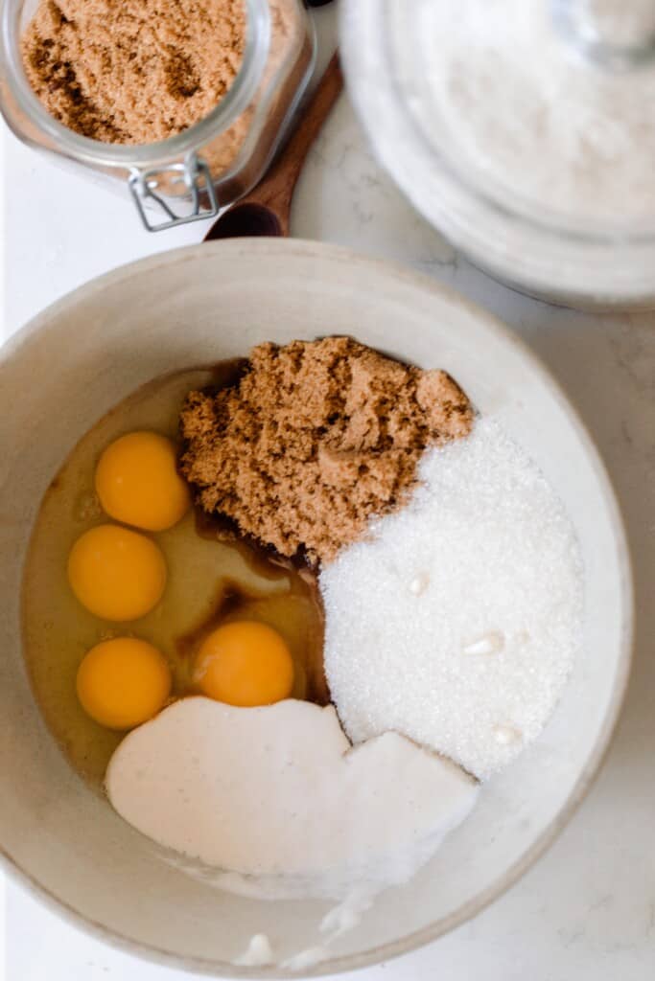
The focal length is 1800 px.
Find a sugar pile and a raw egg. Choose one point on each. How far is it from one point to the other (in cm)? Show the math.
Sugar pile: at (458, 607), depth ~ 70.4 cm
Raw egg: at (141, 482), depth ~ 72.1 cm
Difference in the image plane ~ 13.5 cm
Depth difference = 72.1 - 70.4 = 1.7 cm
Straight-line distance = sqrt(difference in the image plane**2 + depth difference**2) = sqrt(13.5**2 + 1.7**2) = 13.6 cm
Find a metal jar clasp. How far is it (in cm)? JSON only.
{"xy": [175, 189], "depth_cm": 69.9}
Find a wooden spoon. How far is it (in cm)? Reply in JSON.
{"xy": [283, 171], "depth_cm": 72.1}
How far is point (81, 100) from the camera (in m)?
0.701
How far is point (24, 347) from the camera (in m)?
0.679
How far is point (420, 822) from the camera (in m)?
0.714
